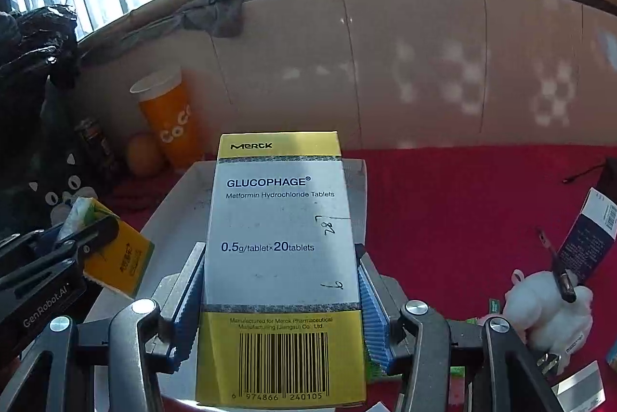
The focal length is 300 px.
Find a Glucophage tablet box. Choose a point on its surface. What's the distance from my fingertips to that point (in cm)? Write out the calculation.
Where the fingertips would meet: pixel (280, 261), depth ≈ 12.9 cm
Glucophage tablet box: pixel (282, 250), depth ≈ 10.2 cm
Forward = object depth − fingertip depth = 10.2 − 12.9 = -2.7 cm
Right of the fingertips ≈ 0.0 cm
Down from the fingertips ≈ -1.2 cm
Straight-line distance = √(forward² + right² + down²) = √((-2.7)² + 0.0² + (-1.2)²) = 3.0 cm
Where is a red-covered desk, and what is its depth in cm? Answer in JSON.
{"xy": [474, 202], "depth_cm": 30.9}
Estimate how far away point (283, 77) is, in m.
0.415
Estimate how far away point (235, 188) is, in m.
0.119
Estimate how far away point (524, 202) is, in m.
0.280
